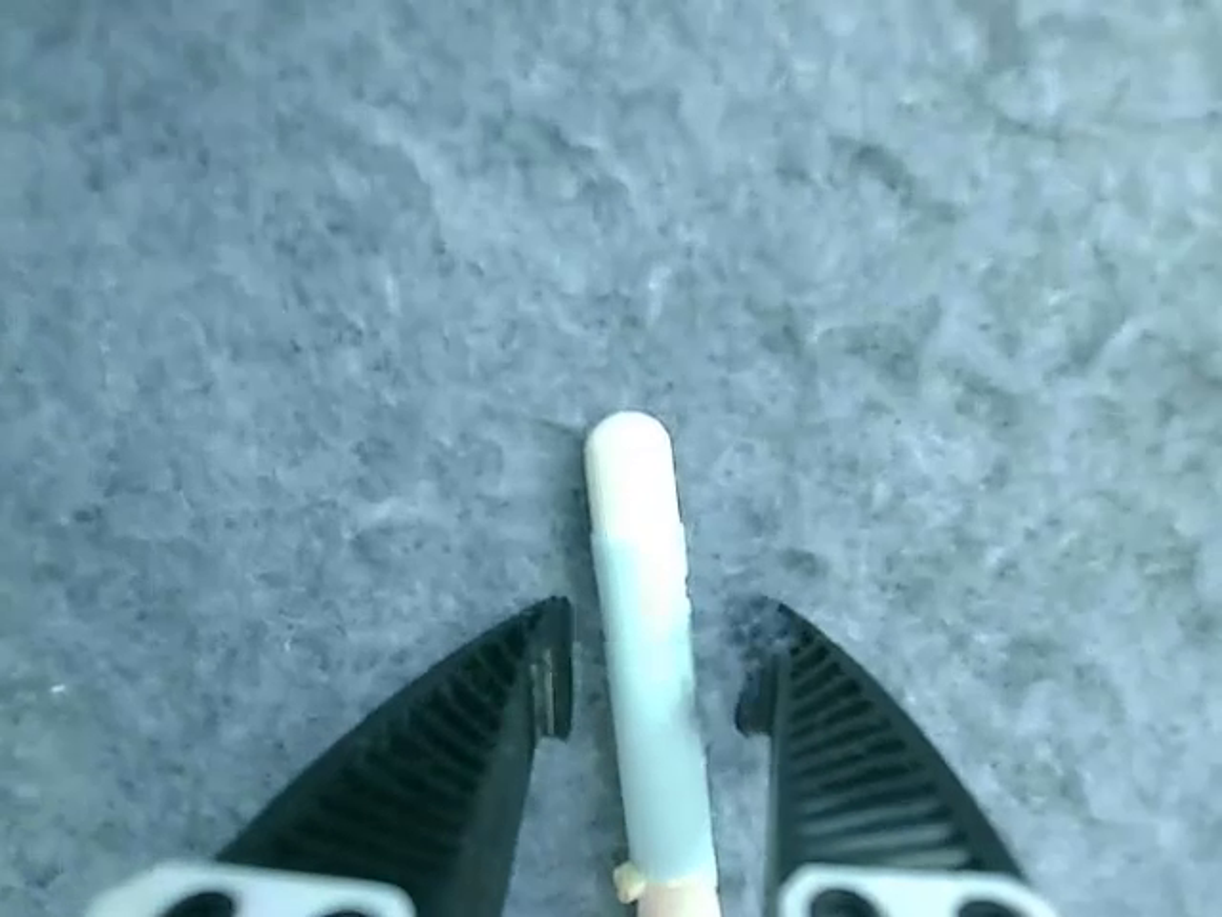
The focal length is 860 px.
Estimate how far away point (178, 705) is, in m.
0.12
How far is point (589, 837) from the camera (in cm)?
12.8
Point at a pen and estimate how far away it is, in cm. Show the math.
Pixel: (640, 553)
Edges: (608, 669), (691, 662)
Span in pixels = √((691 − 608)² + (669 − 662)²) = 83 px
True span ≈ 1.1 cm
Distance = focal length × true span / span in pixels = 860 × 1.1 / 83 = 11.4 cm
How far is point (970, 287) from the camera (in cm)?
11.1
